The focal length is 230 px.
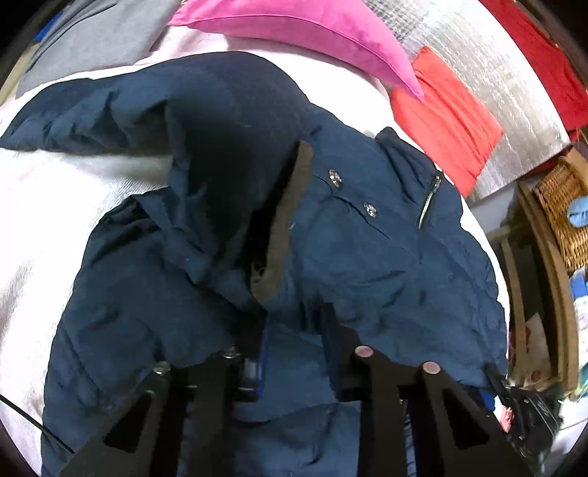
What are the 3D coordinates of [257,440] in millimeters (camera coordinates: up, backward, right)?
(-99, -87, -19)

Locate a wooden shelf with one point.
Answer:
[551, 279]

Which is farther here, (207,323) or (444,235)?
(444,235)

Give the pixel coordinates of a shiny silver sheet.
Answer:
[488, 66]

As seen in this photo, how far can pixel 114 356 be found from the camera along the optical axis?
0.073 m

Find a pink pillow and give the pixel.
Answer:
(312,33)

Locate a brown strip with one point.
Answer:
[290,216]

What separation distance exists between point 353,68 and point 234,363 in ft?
1.378

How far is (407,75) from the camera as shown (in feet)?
0.813

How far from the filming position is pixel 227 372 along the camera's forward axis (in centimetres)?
6.7

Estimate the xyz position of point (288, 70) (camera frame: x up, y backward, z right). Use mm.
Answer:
(269, -256, -7)

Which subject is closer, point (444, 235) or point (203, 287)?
point (203, 287)

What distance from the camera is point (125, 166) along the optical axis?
119 mm

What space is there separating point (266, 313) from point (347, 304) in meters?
0.056

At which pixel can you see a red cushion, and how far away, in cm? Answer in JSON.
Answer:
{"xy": [444, 114], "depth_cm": 44.4}

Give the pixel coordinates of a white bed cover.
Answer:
(66,205)

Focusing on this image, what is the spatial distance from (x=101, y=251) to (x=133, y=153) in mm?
80

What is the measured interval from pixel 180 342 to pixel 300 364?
0.214 feet

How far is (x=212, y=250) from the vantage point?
111 mm

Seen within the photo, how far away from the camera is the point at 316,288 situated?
0.138 m

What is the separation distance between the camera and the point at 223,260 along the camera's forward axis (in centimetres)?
11.6

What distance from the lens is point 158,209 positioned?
99 millimetres

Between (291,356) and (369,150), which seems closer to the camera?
(291,356)
